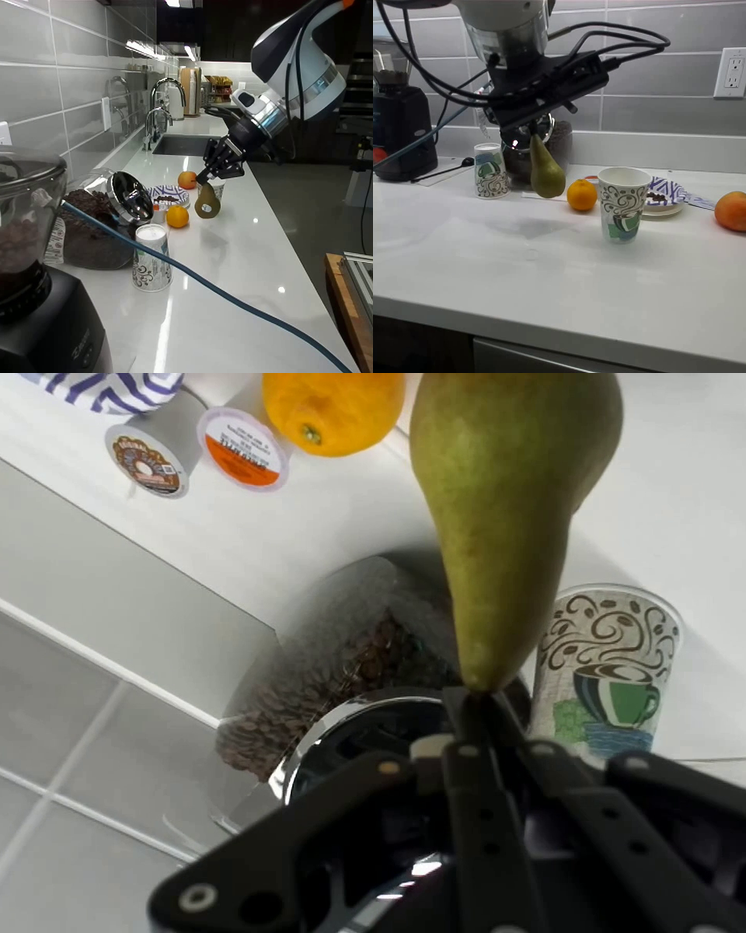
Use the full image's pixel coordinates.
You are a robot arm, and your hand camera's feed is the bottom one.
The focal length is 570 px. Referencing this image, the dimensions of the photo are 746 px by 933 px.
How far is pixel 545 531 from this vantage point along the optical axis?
150 mm

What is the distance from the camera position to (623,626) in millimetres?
324

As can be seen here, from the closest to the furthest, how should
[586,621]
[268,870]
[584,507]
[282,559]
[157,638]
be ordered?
1. [268,870]
2. [584,507]
3. [586,621]
4. [282,559]
5. [157,638]

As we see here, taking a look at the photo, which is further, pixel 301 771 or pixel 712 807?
pixel 301 771

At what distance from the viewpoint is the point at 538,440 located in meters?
0.14

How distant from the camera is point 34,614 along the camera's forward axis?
0.43 metres

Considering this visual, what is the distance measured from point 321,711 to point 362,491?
0.14 meters

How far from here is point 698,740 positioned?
437 millimetres

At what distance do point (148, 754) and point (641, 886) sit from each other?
0.43 meters

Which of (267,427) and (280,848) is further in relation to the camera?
(267,427)

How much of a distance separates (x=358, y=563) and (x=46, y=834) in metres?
0.29

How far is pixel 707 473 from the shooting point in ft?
0.86

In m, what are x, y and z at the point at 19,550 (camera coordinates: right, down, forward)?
(-0.273, -0.079, 0.441)

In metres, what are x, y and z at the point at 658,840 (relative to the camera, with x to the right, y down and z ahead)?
(0.045, 0.030, 0.090)

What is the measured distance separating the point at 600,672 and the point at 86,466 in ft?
1.25

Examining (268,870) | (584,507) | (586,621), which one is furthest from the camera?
(586,621)

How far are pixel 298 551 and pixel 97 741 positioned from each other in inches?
8.38

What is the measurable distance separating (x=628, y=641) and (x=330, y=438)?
19.8 centimetres

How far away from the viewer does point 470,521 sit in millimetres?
152

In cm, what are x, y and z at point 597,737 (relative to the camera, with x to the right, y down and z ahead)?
(11.7, 4.4, 29.7)

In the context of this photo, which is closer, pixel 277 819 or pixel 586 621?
pixel 277 819

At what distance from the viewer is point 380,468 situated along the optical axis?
0.33 meters

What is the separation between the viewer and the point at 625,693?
307 millimetres
